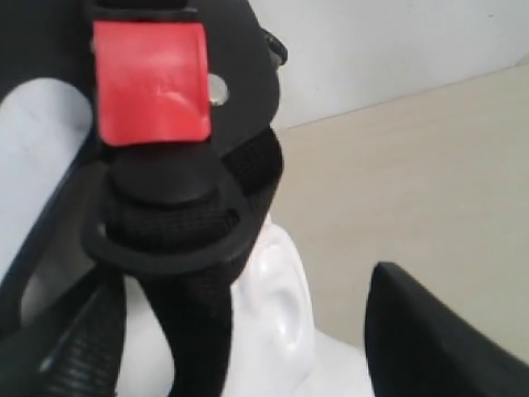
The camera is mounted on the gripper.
Align with the strap at [187, 320]: left or right?
Options: right | left
=> left
how much do we translate the arm in the plane at right angles to the fingers to target the red buckle at [148, 77]
Options: left: 0.019 m; up: 0.049 m | left: 0.019 m; down: 0.049 m
=> left: 0.019 m; up: 0.049 m
